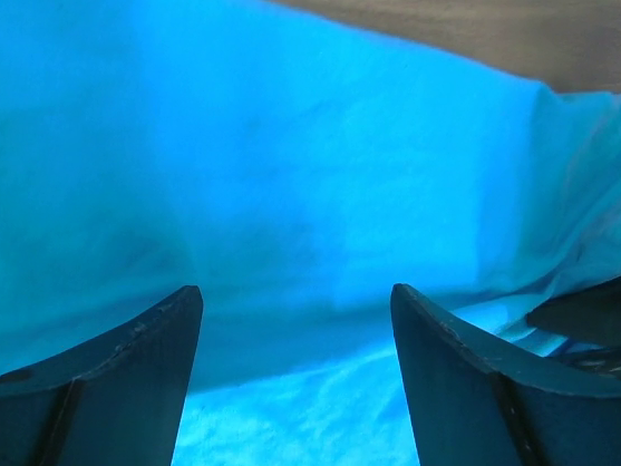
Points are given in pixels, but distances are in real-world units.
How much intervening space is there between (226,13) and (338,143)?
61 mm

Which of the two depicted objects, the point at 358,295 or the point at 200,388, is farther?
the point at 358,295

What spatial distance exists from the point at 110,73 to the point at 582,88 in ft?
0.783

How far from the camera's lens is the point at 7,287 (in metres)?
0.131

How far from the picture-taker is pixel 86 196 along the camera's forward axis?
13.5cm

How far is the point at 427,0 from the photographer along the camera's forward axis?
0.184 m

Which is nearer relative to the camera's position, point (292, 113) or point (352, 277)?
point (292, 113)

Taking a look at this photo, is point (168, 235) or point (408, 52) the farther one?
point (408, 52)

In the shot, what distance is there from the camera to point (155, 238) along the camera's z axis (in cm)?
14.8

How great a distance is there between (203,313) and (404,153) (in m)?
0.107

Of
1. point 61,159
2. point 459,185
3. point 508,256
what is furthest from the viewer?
point 508,256

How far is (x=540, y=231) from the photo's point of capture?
9.46 inches

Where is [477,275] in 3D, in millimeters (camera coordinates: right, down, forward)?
(86, 22, 225)

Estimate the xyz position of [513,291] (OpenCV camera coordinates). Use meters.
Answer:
(0.112, 0.032, 0.240)

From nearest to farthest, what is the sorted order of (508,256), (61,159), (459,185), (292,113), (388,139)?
(61,159), (292,113), (388,139), (459,185), (508,256)

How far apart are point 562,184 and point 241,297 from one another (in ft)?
0.616

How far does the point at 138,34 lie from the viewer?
0.135 m

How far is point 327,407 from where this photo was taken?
7.79 inches

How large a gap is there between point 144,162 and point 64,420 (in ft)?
0.313

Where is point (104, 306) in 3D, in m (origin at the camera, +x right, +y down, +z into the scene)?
(-0.071, 0.025, 0.146)

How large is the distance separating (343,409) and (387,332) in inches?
1.64

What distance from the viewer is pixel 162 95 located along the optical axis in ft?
0.461

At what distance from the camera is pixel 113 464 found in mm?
79
